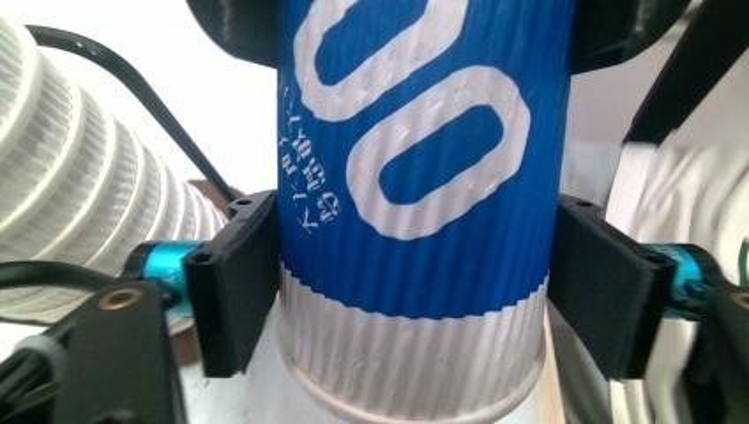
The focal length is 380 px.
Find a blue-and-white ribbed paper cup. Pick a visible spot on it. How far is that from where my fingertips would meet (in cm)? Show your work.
Where the fingertips would meet: at (407, 237), depth: about 11.4 cm
Blue-and-white ribbed paper cup: at (424, 82), depth: about 6.1 cm
Ahead = object depth - fingertip depth = 6.1 - 11.4 = -5.3 cm
Right of the fingertips: about -0.2 cm
Down from the fingertips: about -2.8 cm
Total distance = sqrt(ahead^2 + right^2 + down^2) = sqrt((-5.3)^2 + (-0.2)^2 + (-2.8)^2) = 6.0 cm
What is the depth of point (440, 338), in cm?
7.3
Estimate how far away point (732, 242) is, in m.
0.221
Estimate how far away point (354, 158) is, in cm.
6.6
